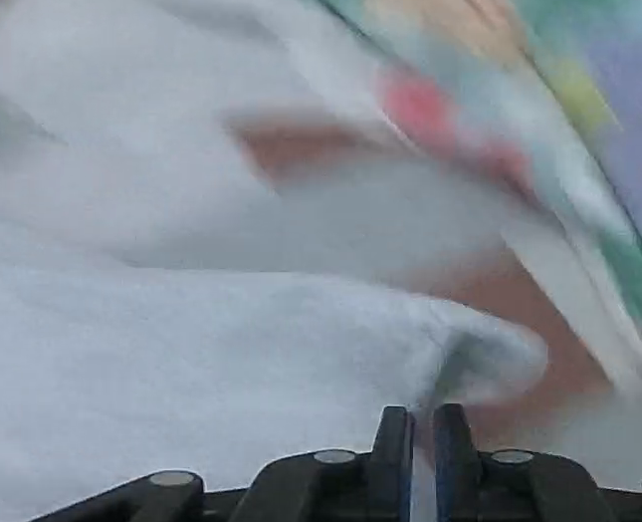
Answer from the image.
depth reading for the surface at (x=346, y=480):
3.9 inches
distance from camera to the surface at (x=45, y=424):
10.0 inches
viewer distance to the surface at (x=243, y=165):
13.0 inches
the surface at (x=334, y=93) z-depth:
14.0 inches
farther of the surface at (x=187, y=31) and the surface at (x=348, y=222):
the surface at (x=187, y=31)
